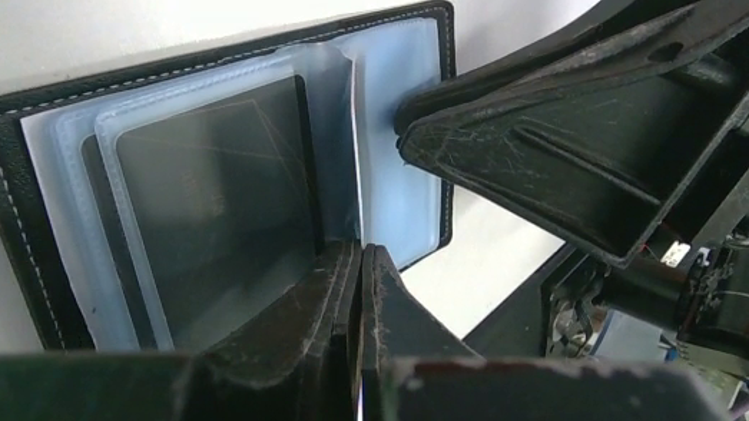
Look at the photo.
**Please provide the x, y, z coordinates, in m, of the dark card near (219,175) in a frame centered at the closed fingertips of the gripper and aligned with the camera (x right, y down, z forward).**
(-0.037, -0.020, -0.005)

